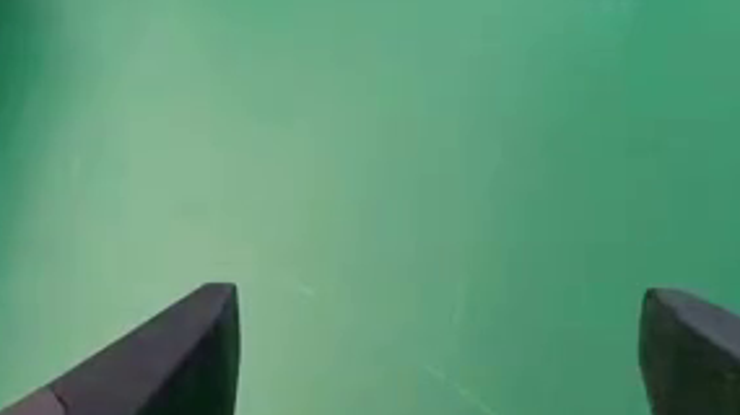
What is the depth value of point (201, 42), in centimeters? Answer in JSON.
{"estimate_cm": 21.7}
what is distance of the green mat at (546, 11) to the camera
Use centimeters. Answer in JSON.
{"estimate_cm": 23.0}
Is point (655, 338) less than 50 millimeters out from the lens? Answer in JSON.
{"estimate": false}
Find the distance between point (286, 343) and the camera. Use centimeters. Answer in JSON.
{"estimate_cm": 17.7}
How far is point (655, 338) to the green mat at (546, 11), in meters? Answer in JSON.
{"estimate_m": 0.145}
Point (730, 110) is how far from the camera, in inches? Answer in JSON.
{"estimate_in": 8.5}
